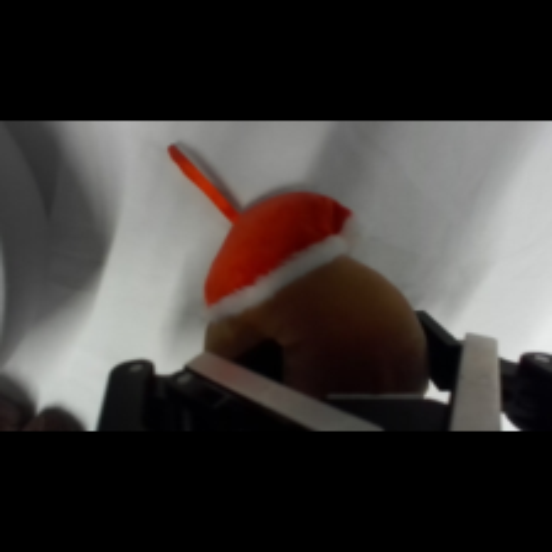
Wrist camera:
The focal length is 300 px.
Prompt: Which sits closer to the camera, point 356,223 or the potato near 326,333, in this frame?
Response: potato near 326,333

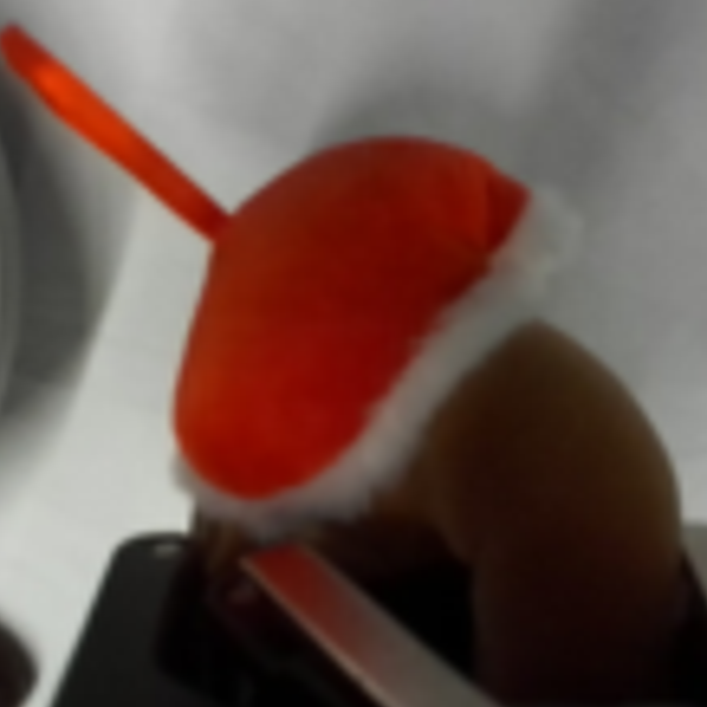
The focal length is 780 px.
Prompt: Which sits closer to the camera, the potato near 561,496 or point 42,210, in this frame?
Response: potato near 561,496

